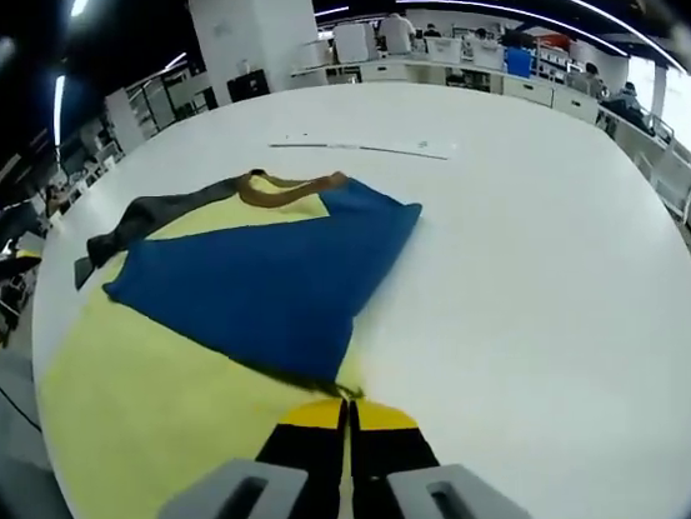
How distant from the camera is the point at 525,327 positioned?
0.133 metres

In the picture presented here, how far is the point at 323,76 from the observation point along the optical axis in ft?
8.360

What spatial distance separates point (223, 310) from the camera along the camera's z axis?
0.169m

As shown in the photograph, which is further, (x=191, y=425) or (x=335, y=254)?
(x=335, y=254)

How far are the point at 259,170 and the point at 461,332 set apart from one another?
30.1 centimetres

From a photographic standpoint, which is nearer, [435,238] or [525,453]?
[525,453]

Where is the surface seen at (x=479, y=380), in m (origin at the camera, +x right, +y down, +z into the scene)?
(0.072, 0.064, 0.117)

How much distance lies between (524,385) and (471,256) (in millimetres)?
100

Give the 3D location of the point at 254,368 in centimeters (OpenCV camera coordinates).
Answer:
(-5.4, 6.4, 13.9)

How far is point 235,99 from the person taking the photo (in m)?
2.194

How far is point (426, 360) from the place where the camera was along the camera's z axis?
0.132 meters

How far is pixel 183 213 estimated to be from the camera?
0.292 metres

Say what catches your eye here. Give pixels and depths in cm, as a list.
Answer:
- white table (554, 268): 15.8 cm
- dark grey sleeve (148, 215): 29.9 cm
- garment (168, 369): 14.5 cm
- brown collar (291, 185): 28.2 cm
- folded blue sleeve (266, 282): 17.9 cm
- thin pale strip (360, 144): 35.0 cm

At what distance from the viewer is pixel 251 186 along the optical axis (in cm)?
28.9

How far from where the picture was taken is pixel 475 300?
0.153 meters

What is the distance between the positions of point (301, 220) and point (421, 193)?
0.118 m

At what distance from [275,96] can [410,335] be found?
3.497 feet

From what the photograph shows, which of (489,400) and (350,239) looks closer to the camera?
(489,400)
